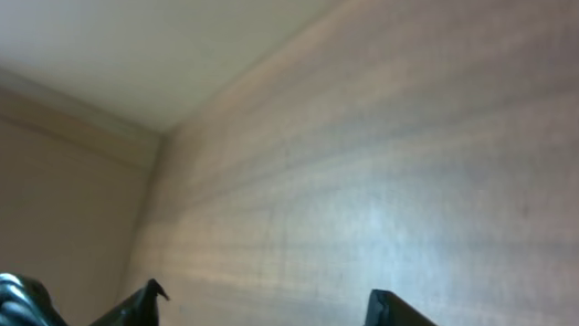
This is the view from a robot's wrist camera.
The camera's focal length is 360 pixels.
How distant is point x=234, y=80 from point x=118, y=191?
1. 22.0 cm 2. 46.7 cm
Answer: 2
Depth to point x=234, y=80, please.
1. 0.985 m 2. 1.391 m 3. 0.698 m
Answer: 3
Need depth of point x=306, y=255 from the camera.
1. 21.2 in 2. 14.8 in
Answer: 2
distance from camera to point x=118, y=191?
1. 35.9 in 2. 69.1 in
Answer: 1
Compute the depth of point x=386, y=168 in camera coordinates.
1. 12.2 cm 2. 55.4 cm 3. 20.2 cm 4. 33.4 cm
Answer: 4
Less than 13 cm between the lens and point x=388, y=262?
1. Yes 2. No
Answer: 2
